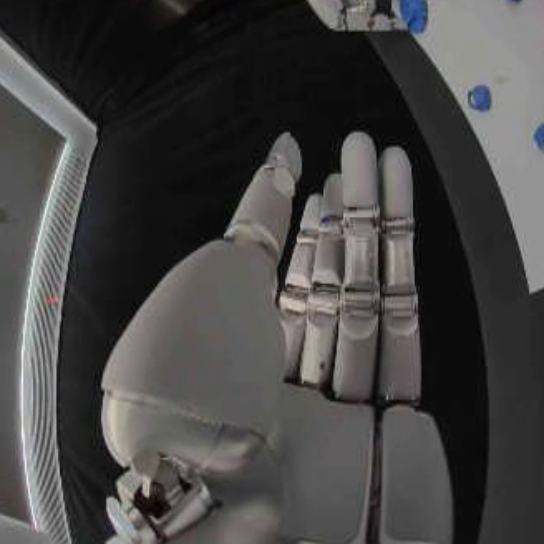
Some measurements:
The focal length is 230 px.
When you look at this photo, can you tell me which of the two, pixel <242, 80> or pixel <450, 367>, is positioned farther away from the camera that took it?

pixel <242, 80>

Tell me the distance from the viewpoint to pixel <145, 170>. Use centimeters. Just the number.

97.1

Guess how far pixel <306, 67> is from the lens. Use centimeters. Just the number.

80.8

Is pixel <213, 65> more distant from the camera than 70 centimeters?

Yep

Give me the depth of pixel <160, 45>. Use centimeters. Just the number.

105.6

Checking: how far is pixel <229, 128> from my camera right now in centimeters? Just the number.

84.9

